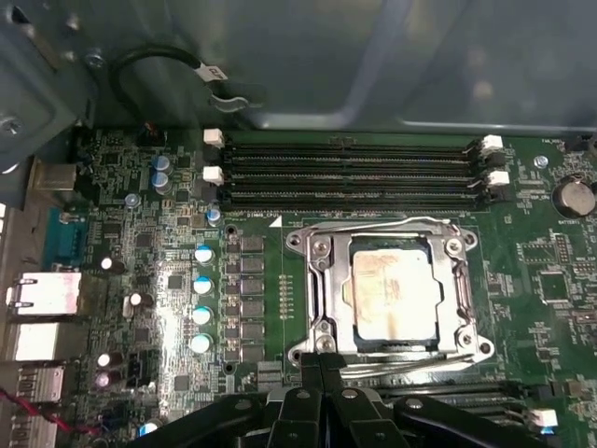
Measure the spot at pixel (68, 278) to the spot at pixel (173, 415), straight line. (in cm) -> 7.5 cm
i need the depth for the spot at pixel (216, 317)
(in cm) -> 17.7 cm
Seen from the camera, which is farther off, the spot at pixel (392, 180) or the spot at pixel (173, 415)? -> the spot at pixel (392, 180)
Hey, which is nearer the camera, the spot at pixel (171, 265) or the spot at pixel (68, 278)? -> the spot at pixel (68, 278)
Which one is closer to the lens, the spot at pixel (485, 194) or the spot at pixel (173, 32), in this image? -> the spot at pixel (173, 32)
